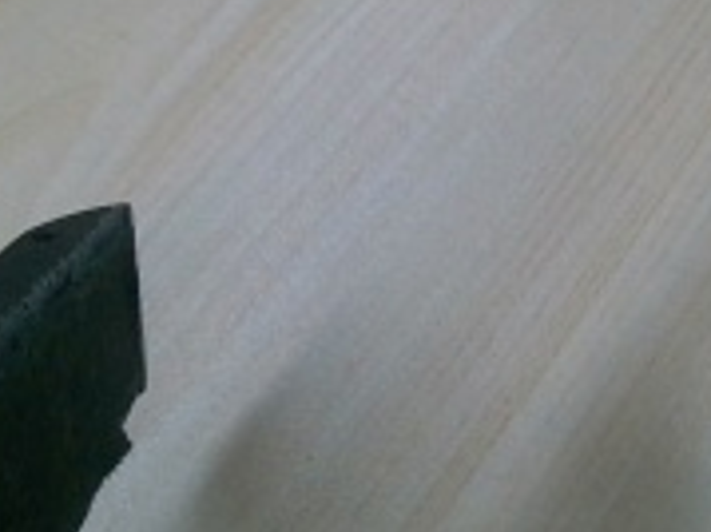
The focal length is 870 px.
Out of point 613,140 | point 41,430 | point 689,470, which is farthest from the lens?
point 613,140

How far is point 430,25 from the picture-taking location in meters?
0.15

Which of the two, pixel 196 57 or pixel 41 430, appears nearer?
pixel 41 430

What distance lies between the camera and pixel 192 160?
0.472ft

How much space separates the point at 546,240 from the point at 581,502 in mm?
39

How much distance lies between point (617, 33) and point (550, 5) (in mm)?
13

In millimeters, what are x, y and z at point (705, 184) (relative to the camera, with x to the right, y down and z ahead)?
(57, -13, 136)

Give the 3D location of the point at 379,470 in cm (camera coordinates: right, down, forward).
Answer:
(0.4, 2.8, 12.3)

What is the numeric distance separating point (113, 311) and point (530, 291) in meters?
0.07

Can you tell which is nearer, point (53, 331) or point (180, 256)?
point (53, 331)

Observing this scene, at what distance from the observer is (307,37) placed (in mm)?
152

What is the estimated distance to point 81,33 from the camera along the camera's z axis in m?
0.15

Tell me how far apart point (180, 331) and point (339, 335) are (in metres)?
0.02

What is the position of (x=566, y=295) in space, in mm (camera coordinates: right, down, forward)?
(32, 4, 131)

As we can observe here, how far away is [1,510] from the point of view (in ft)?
0.23

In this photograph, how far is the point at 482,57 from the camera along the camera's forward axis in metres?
0.15

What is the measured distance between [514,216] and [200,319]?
5.1 centimetres

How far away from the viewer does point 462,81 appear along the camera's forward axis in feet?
0.48

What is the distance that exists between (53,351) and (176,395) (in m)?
0.05

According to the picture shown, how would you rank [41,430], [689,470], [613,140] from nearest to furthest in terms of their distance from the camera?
1. [41,430]
2. [689,470]
3. [613,140]

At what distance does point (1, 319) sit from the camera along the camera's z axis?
73 millimetres

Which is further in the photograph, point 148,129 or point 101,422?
point 148,129

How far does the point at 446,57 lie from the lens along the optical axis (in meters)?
0.15
